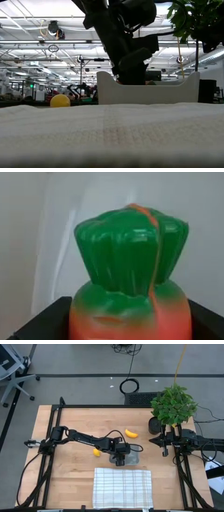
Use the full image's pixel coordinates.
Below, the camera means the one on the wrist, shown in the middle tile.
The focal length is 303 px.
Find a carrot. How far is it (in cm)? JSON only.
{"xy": [129, 335], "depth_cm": 7.6}
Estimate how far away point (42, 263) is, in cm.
14.0
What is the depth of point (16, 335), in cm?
7.5
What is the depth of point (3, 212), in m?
0.106
